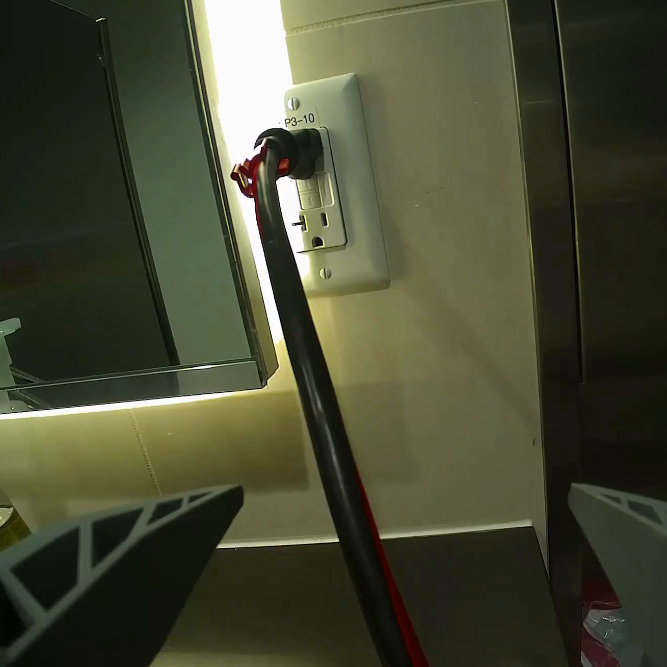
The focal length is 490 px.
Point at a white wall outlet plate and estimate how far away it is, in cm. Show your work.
Position in the image: (330, 210)
Opposite edges: (309, 82), (344, 293)
Apparent size = sqrt((344 - 309)^2 + (293 - 82)^2) = 214 px
Real size: about 12.1 cm
Distance = focal length * real size / apparent size = 490 * 12.1 / 214 = 27.7 cm
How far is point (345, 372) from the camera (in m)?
0.32
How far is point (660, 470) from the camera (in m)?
0.33
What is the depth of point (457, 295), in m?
0.30
